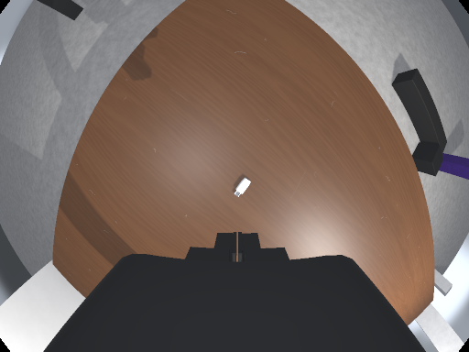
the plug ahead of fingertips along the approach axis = 0.135 metres
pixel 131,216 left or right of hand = Left
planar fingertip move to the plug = 0.006 metres right, 0.000 metres up
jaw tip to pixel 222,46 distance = 0.245 metres
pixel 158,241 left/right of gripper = Left
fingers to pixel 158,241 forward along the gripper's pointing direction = 0.144 metres
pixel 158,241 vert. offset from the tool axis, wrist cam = 0.103 metres down
